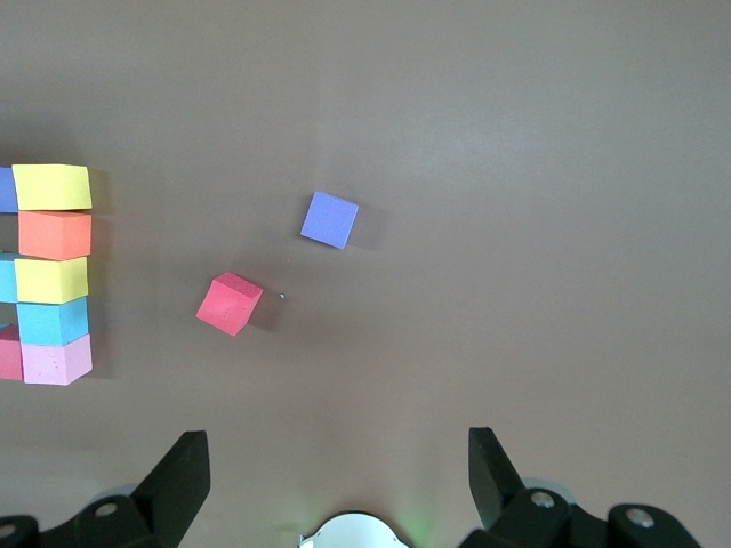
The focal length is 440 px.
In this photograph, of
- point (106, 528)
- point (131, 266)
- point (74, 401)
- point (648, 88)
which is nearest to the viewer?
point (106, 528)

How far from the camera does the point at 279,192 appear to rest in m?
0.633

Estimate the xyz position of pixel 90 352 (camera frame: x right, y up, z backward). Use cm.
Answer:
(-43.5, -12.0, -68.8)

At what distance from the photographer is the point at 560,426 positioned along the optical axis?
688 mm

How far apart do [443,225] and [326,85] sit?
0.833 feet

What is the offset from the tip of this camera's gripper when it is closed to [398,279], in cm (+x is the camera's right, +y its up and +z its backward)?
(5.5, 5.5, -48.8)

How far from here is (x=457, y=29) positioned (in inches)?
23.05

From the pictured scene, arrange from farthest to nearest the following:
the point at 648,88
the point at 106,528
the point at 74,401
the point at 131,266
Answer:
1. the point at 74,401
2. the point at 131,266
3. the point at 648,88
4. the point at 106,528

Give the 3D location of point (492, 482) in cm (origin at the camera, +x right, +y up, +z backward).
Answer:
(3.4, -5.6, -11.8)

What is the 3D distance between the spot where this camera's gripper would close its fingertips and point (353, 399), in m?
0.542

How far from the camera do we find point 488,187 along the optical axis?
624 millimetres

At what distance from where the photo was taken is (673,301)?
25.41 inches

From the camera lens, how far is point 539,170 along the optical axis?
0.617 meters

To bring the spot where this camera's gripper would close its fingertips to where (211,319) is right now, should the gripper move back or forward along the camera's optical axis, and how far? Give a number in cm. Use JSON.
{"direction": "forward", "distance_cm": 44.5}

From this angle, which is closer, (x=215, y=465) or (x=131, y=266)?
(x=131, y=266)

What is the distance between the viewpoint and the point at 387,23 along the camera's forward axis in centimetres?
58.7

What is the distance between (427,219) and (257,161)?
0.838ft

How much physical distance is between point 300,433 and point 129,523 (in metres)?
0.637

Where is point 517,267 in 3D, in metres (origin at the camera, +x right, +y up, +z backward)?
(0.218, 0.012, -0.643)

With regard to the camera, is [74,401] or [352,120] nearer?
[352,120]

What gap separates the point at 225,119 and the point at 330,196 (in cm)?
19.4

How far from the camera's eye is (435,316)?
2.168ft

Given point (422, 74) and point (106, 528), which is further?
point (422, 74)

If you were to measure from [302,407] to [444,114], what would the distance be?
0.485 m

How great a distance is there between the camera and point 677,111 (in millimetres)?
596

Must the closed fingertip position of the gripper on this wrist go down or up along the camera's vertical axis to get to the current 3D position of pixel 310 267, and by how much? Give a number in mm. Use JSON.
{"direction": "up", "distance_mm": 72}

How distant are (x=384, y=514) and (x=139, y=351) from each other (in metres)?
0.474
